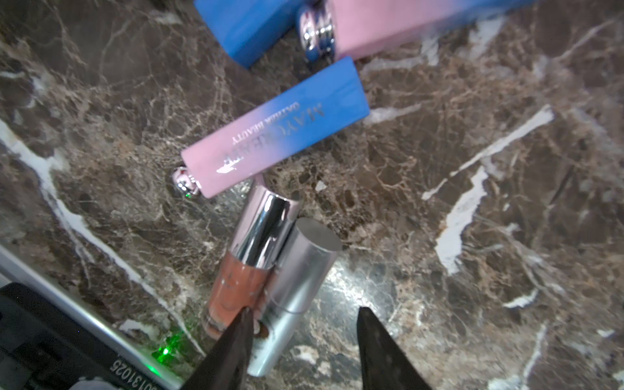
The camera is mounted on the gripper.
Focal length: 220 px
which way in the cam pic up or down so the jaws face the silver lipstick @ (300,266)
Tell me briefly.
Up, in the camera frame.
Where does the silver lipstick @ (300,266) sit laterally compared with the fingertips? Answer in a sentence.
I'd say 2 mm left.
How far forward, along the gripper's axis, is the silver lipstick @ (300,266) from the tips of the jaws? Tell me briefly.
The silver lipstick @ (300,266): 5 mm.
